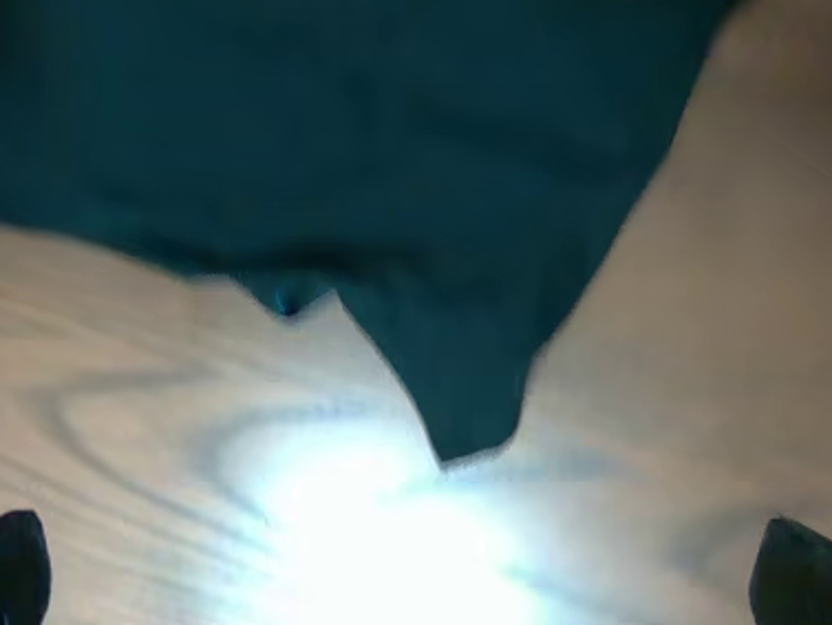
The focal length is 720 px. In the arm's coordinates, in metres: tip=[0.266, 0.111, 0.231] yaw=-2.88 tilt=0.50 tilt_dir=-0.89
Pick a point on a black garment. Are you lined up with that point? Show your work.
Black garment: pixel (314, 104)
Going straight down, the gripper lands at: (516, 400)
Gap right in the image ≈ -0.097 m
Gap up in the image ≈ 0.142 m
Image right, in the arm's axes = (cos(yaw), sin(yaw)) = (cos(-2.88), sin(-2.88)) = (-0.966, -0.259)
Image up, in the arm's axes = (-sin(yaw), cos(yaw)) = (0.259, -0.966)
Move = gap right × image right + gap up × image up = -0.097 × (-0.966, -0.259) + 0.142 × (0.259, -0.966) = (0.130, -0.112) m
New position = tip + move = (0.266, 0.111) + (0.130, -0.112) = (0.396, -0.001) m
Distance to move = √(0.130² + (-0.112)²) = 0.172 m
Lined up (within 0.02 m)? 0.172 ≥ 0.02, so no
